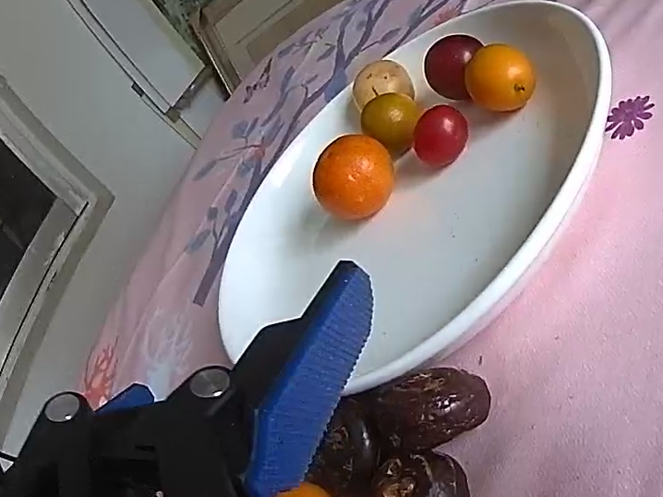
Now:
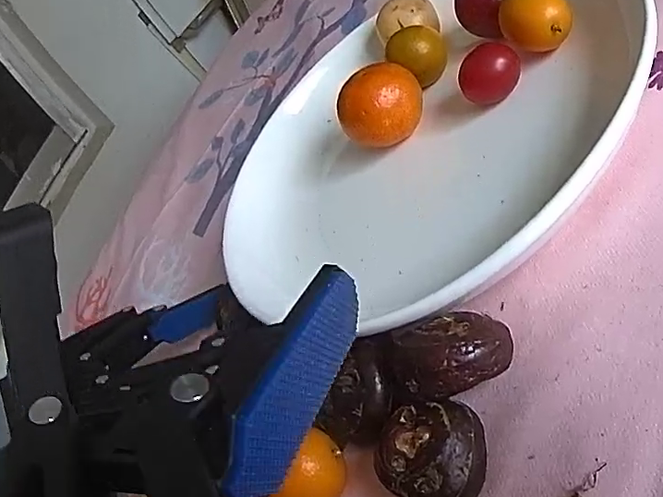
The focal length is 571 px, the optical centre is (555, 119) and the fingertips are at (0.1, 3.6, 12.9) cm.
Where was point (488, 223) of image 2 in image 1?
[460, 281]
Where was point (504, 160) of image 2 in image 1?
[475, 220]
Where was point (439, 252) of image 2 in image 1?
[417, 312]
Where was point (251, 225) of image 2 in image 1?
[243, 296]
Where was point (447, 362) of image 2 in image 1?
[425, 416]
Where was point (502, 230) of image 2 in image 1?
[474, 286]
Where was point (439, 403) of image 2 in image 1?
[422, 455]
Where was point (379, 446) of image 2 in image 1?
out of view
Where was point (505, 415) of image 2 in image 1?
[487, 464]
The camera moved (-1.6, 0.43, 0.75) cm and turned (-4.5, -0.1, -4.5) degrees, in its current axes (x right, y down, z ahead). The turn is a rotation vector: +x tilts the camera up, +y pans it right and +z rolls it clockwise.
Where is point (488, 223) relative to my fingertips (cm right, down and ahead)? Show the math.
In image 1: (460, 281)
Lens distortion: too large to triangulate
Depth: about 23.2 cm
Right of the camera = (x - centre x) * depth / focal length = (488 - 555) * 23.2 / 571 = -2.7 cm
Down from the camera = (y - centre y) * depth / focal length = (223 - 119) * 23.2 / 571 = 4.2 cm
Offset = (right, down, depth) - fingertips = (-2.7, 4.2, 23.2) - (0.1, 3.6, 12.9) = (-2.8, 0.6, 10.3) cm
Would the fingertips close on that exact spot? no
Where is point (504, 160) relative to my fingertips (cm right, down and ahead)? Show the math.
In image 1: (475, 220)
Lens distortion: small
With the camera's turn undone = (475, 220) rotated by (4.5, 0.1, 4.5) degrees = (471, 168)
Shift in x = 471 - 504 = -33 px
Pixels from centre = 471 - 555 = -84 px
Depth = (focal length * move right - pixels from centre * move ahead) / shift = (571 * (-1.6) - (-84) * 0.75) / (-33) = (-913.6 - (-63)) / (-33) = -850.6 / (-33) = 25.8 cm
Right of the camera = (x - centre x) * depth / focal length = (504 - 555) * 25.8 / 571 = -2.3 cm
Down from the camera = (y - centre y) * depth / focal length = (160 - 119) * 25.8 / 571 = 1.9 cm
Offset = (right, down, depth) - fingertips = (-2.3, 1.9, 25.8) - (0.1, 3.6, 12.9) = (-2.4, -1.7, 12.9) cm
Would the fingertips close on that exact spot? no
